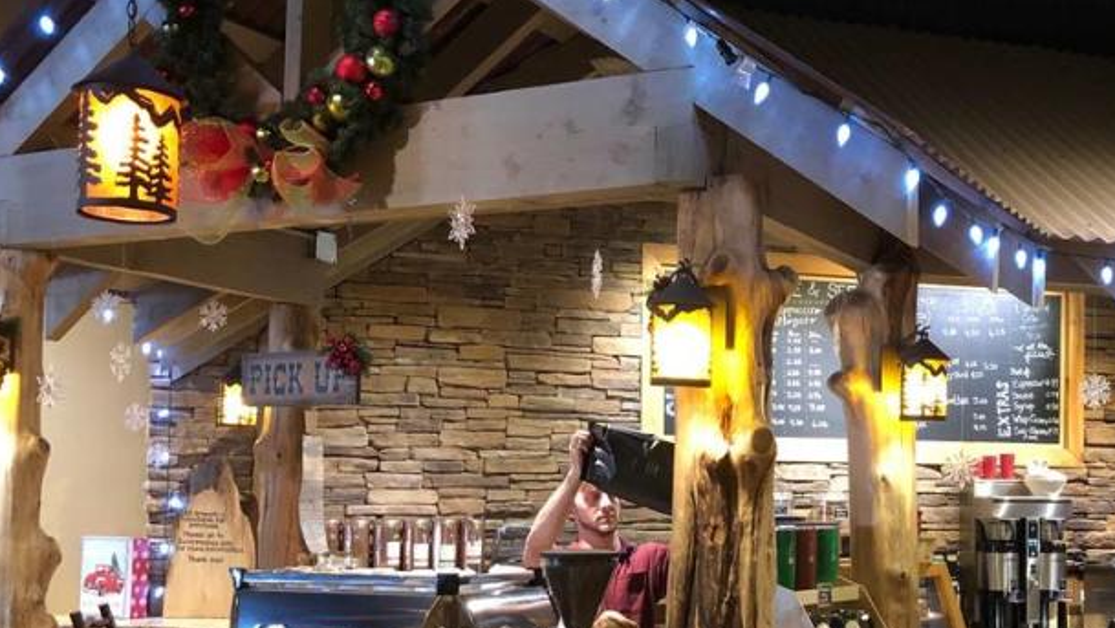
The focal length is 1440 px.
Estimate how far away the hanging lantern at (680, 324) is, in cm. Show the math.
Edges: (681, 261), (678, 386)
Real span ≈ 35.5 cm
Span in the image = √((681 - 678)² + (386 - 261)²) = 125 px
Distance = focal length × real span / span in the image = 1440 × 35.5 / 125 = 409.0 cm
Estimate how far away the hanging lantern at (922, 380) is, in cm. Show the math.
Edges: (922, 327), (922, 422)
Real span ≈ 34.8 cm
Span in the image = 422 - 327 = 95 px
Distance = focal length × real span / span in the image = 1440 × 34.8 / 95 = 527.5 cm
